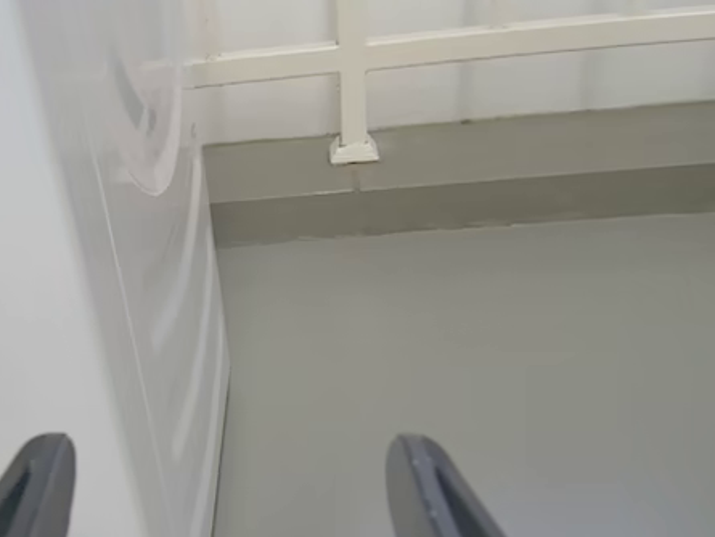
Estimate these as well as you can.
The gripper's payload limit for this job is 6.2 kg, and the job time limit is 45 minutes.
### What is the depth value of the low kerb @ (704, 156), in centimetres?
Its depth is about 115.0 centimetres.

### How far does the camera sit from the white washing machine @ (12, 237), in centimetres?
Maybe 32.2 centimetres.

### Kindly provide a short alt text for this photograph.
Gripper fingers above a bare grey floor, beside a white panelled object and a pale railing.

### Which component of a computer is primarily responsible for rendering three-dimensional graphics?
The graphics processing unit (GPU).

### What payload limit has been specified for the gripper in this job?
The specified payload limit is 6.2 kg.

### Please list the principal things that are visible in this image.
The image shows a white panelled object, a pale railing, a raised grey ledge, a grey floor and two gripper fingers.

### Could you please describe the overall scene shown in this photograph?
The photograph shows a plain grey floor with a glossy white panelled object, possibly an appliance, standing on the left. A raised grey ledge runs along the back, with a pale railing mounted on it. Two dark grey gripper fingers are visible at the bottom edge.

